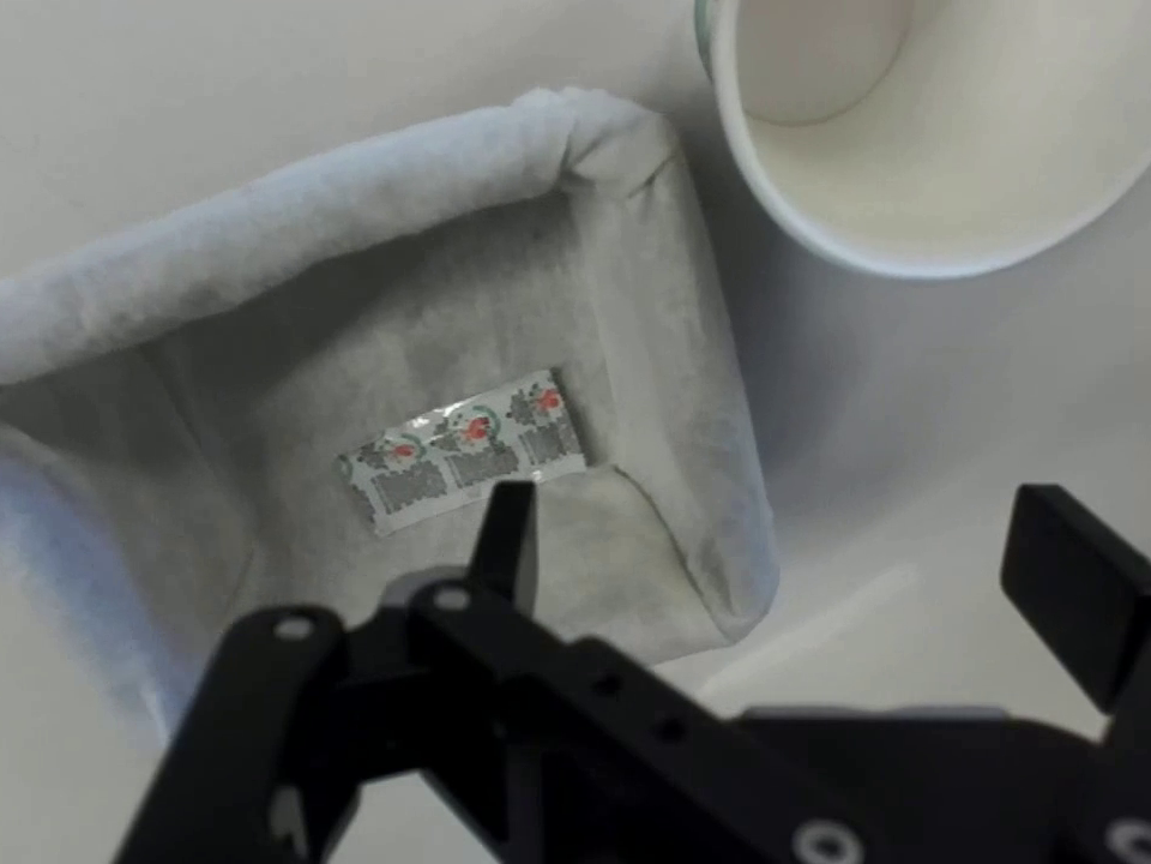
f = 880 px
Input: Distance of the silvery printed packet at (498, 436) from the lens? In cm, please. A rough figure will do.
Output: 28 centimeters
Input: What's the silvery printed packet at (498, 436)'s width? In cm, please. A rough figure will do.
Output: 3 centimeters
